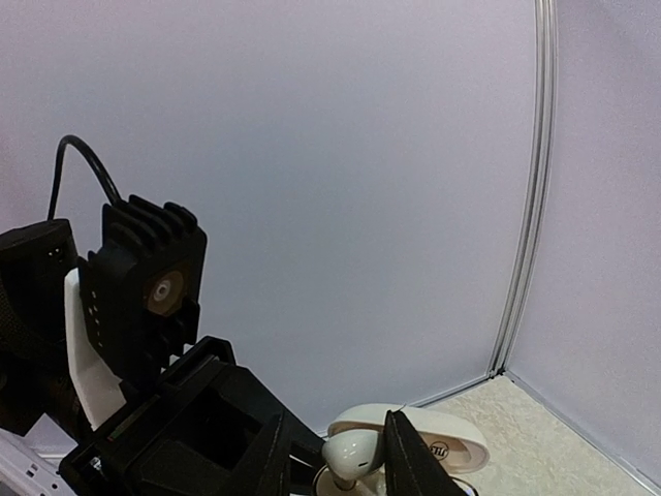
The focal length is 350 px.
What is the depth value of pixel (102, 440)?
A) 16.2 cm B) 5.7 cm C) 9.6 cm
C
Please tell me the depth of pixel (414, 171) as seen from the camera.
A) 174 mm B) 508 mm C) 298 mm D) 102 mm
B
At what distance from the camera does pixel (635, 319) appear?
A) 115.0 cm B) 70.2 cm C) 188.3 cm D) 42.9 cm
D
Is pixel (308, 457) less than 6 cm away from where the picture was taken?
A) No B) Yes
A
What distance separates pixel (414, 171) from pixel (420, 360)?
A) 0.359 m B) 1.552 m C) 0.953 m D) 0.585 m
A
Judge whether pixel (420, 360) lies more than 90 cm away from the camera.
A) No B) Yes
A
